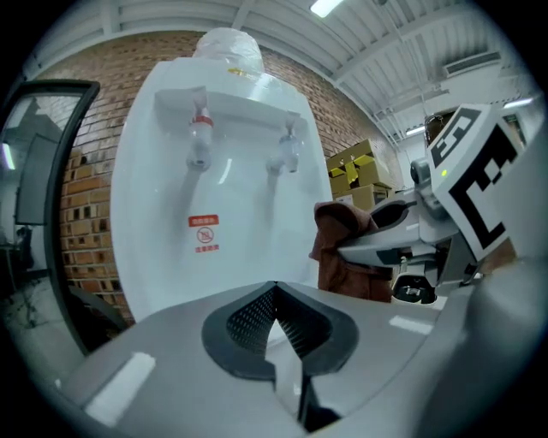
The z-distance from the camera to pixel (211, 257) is 0.140 m.
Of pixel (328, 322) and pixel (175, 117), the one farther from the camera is pixel (175, 117).
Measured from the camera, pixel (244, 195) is 0.167 m away.
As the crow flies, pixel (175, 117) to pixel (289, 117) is 0.153 m.
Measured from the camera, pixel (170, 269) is 0.114 m away.
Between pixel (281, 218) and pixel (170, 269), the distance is 0.155 m.
